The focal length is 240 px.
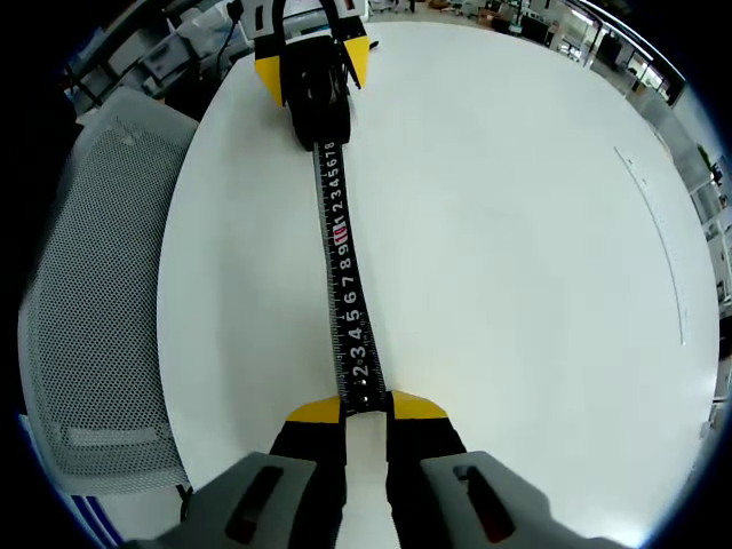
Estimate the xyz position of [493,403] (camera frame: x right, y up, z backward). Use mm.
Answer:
(75, -72, -119)

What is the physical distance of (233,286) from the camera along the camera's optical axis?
150mm

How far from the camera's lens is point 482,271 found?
0.458 feet

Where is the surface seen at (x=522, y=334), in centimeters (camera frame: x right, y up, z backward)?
(9.6, -3.2, -12.7)

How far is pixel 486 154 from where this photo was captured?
16.2cm

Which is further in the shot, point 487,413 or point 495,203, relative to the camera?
point 495,203

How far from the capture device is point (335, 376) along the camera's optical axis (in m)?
0.13

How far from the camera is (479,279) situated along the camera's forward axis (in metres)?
0.14

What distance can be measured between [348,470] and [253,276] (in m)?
0.14

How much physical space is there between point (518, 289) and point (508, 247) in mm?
29

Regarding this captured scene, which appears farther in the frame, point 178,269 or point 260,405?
point 178,269

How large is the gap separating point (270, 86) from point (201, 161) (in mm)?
119

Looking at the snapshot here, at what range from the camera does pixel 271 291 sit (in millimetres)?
147

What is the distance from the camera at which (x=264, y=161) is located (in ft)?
0.58

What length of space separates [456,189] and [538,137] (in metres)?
0.14

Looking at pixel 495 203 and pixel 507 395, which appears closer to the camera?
pixel 507 395

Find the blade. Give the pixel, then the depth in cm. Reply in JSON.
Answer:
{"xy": [344, 263], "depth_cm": 13.9}

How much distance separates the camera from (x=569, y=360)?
0.389 ft

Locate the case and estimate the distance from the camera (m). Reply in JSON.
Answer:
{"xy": [318, 96], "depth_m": 0.129}
